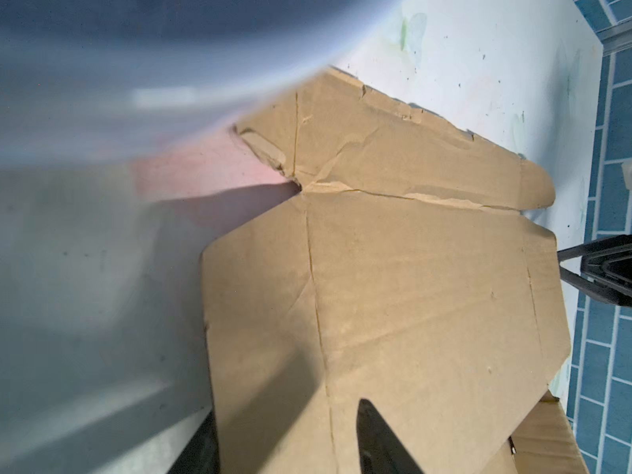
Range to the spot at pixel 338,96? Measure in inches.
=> The distance from the camera to the spot at pixel 338,96 is 5.1 inches.
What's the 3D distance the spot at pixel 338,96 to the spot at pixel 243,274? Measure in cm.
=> The spot at pixel 338,96 and the spot at pixel 243,274 are 8.9 centimeters apart.
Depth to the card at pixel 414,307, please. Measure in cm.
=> From the lens, the card at pixel 414,307 is about 15.4 centimeters away.
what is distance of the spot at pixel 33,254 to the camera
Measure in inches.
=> Measured from the camera, the spot at pixel 33,254 is 2.5 inches away.
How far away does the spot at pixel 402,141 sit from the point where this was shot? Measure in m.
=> In this image, the depth of the spot at pixel 402,141 is roughly 0.160 meters.
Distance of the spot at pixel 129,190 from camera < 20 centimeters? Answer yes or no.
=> yes
